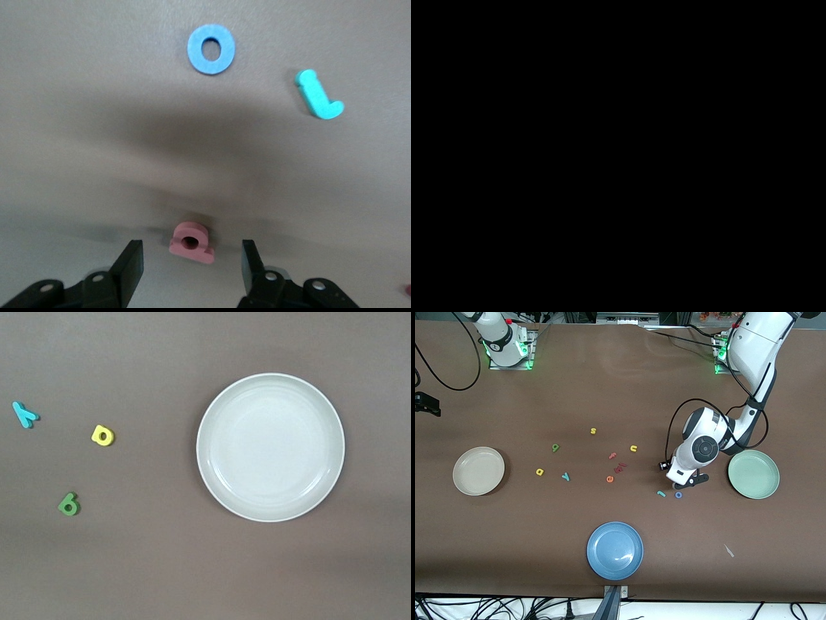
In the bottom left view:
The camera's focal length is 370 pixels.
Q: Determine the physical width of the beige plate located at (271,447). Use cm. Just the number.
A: 19.9
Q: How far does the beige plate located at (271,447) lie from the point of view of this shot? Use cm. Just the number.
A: 51.5
